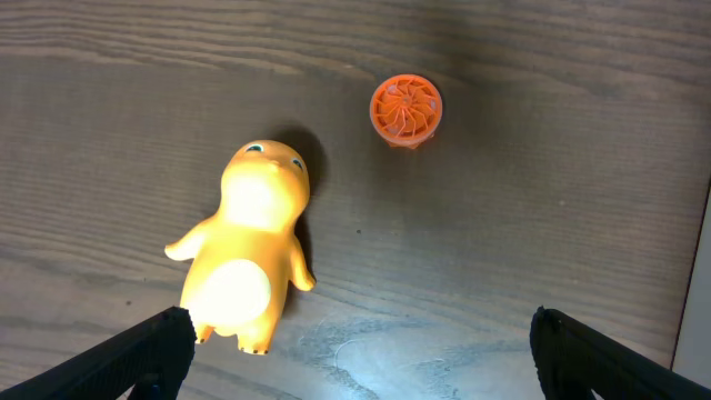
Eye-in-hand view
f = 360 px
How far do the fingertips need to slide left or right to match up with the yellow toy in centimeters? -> Left: 7.2 centimeters
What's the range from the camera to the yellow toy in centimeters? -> 22.7 centimeters
